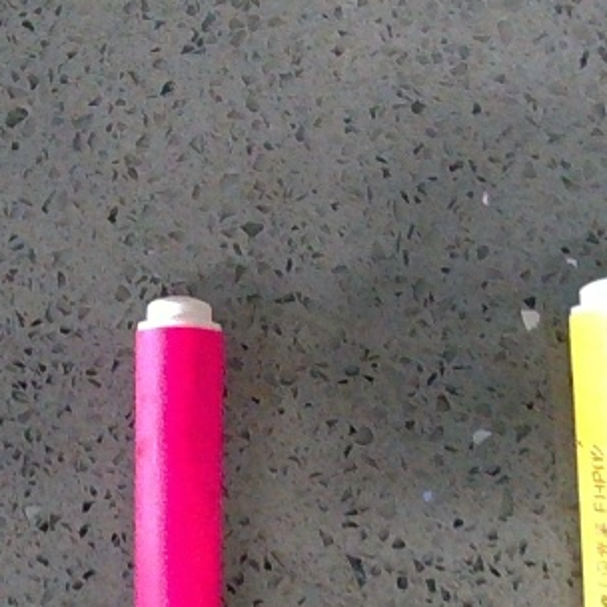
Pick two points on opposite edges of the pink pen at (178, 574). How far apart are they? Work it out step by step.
True span ≈ 1.5 cm
Endpoints: (136, 574), (220, 574)
Apparent span = 220 − 136 = 84 px
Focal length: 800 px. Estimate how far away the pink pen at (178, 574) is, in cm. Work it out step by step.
Distance = focal length × true span / apparent span = 800 × 1.5 / 84 = 14.3 cm
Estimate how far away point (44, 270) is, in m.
0.152
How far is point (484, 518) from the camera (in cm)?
14.1
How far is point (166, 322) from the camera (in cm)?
13.7
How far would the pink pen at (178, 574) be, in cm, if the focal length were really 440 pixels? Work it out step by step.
Distance = focal length × true span / apparent span = 440 × 1.5 / 84 = 7.9 cm
